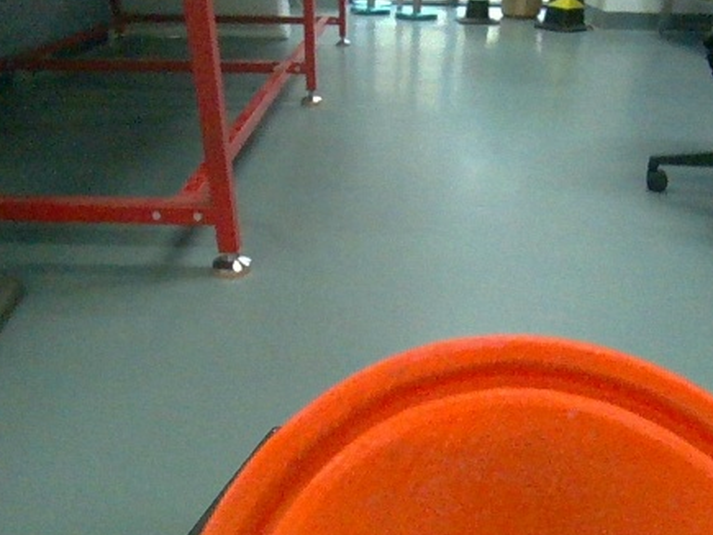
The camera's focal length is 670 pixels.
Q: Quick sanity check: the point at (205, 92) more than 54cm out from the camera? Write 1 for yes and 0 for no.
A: 1
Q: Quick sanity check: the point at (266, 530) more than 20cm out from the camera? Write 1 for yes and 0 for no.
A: 0
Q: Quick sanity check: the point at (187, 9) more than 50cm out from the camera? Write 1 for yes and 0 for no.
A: 1
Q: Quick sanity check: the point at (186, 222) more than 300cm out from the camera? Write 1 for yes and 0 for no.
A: 0
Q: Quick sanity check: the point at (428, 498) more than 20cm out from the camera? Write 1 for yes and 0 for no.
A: 0
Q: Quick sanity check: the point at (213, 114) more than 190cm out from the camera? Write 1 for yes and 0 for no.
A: 0
